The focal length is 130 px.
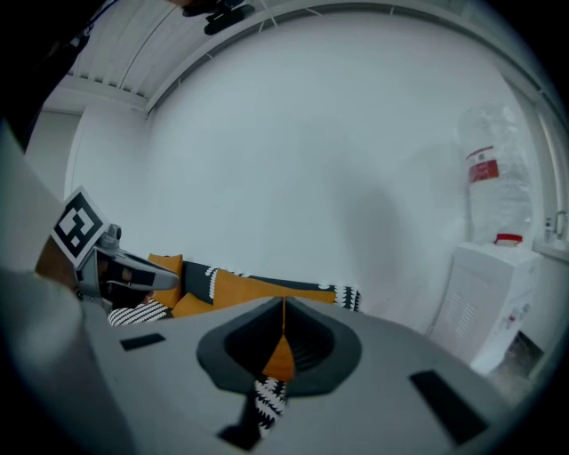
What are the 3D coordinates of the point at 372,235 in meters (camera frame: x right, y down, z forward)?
(0.325, 0.022, 0.455)

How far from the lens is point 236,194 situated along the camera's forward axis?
25.55 inches

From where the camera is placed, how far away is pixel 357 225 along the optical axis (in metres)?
0.471

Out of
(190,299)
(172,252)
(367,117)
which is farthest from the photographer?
(172,252)

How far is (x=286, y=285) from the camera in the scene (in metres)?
0.569

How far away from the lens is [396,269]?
16.85 inches

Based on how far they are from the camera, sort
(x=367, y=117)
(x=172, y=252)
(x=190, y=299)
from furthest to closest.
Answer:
(x=172, y=252) → (x=190, y=299) → (x=367, y=117)

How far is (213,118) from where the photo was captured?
66.1 cm

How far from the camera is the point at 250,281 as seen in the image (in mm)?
541

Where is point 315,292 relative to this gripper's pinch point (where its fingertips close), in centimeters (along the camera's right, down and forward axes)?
(11.1, 17.5, 34.1)

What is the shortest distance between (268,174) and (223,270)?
499 millimetres

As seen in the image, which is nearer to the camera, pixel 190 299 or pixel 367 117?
pixel 367 117

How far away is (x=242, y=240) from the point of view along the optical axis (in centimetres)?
66.5

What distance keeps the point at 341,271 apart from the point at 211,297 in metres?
0.712

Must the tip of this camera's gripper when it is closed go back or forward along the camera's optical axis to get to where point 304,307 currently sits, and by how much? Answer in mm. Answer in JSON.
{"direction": "back", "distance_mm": 22}

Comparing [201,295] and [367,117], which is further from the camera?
[201,295]

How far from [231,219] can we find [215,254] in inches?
10.20

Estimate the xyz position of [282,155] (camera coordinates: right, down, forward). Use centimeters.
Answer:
(-1.7, -32.6, 54.2)

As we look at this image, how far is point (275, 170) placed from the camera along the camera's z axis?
56.2cm

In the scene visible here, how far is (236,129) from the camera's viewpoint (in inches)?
23.99

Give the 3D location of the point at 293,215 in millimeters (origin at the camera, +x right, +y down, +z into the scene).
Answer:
(32, -58, 556)

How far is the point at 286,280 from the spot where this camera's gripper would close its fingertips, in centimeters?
52.3

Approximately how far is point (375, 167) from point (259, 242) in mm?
588

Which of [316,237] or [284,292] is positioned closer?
[284,292]

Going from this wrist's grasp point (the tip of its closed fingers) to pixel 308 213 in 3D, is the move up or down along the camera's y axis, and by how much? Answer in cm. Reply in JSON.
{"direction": "up", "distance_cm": 11.6}

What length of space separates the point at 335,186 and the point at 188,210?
94.2cm

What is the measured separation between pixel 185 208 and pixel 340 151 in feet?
3.346
